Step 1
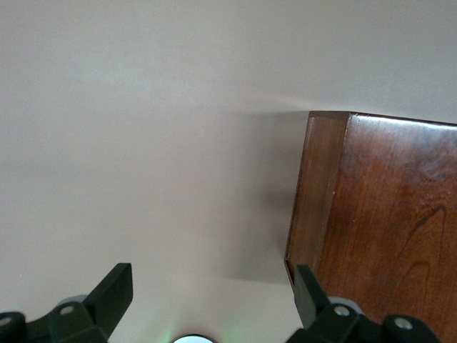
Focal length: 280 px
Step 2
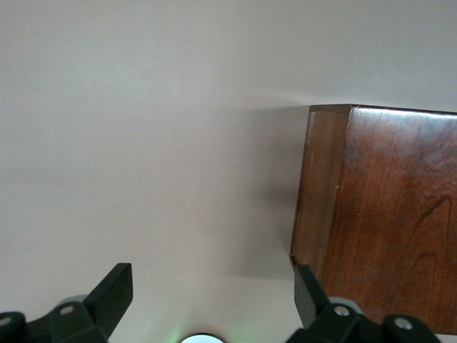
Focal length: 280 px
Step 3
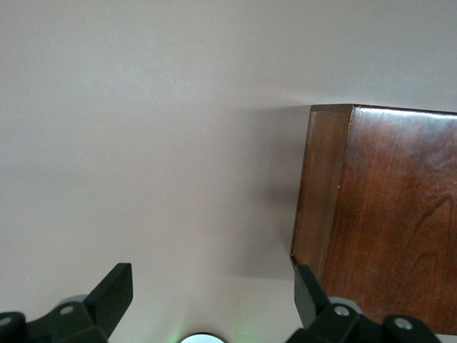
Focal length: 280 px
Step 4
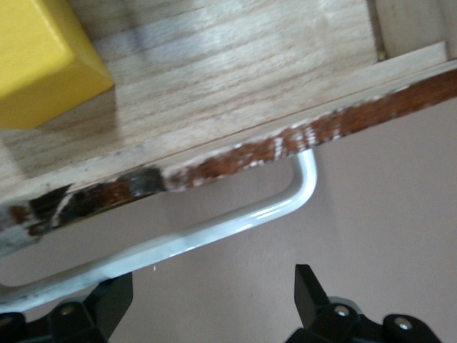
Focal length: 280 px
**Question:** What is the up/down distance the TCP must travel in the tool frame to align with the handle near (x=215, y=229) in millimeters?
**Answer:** 39 mm up

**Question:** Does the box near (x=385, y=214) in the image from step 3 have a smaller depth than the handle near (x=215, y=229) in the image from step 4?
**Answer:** No

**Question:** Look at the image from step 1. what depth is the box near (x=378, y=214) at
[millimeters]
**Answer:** Approx. 396 mm

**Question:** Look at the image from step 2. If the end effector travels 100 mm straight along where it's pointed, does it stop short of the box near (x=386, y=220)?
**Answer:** Yes

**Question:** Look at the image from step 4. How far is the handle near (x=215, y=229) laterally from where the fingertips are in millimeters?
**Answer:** 3 mm to the right

